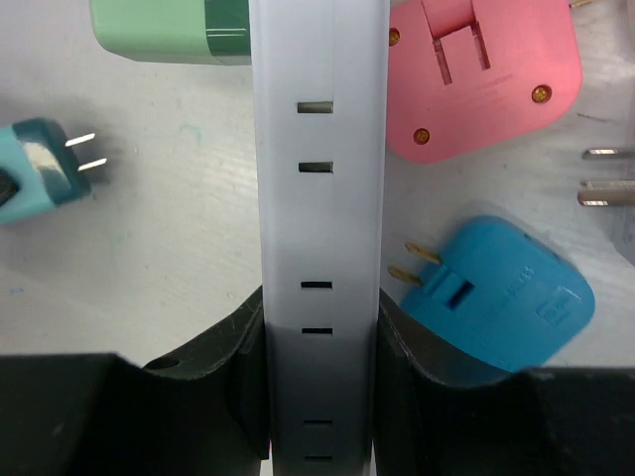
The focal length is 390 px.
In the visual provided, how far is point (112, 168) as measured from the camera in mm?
213

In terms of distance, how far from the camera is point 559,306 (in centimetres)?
14.1

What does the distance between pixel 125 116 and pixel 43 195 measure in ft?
0.183

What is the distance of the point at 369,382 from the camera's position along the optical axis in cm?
10.5

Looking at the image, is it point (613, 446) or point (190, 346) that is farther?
point (190, 346)

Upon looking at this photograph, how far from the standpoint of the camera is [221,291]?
0.696ft

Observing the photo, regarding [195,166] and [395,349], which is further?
[195,166]

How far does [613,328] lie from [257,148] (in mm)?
154

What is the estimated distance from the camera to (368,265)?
0.095 m

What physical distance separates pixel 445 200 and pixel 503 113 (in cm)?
4.1

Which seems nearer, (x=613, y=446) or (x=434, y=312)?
(x=613, y=446)

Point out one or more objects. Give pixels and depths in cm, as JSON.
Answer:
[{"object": "blue adapter", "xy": [511, 298], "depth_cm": 14.6}, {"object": "pink adapter", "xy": [486, 69], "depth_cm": 12.8}]

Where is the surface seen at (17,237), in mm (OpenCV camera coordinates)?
(-206, -4, 257)

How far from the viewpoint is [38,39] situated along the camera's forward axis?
20.4cm

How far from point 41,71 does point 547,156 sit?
25.3cm

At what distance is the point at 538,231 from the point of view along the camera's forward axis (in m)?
0.151

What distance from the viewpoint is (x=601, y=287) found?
14.9cm

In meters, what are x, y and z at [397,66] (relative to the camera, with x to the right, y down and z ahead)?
(0.025, -0.062, 0.137)
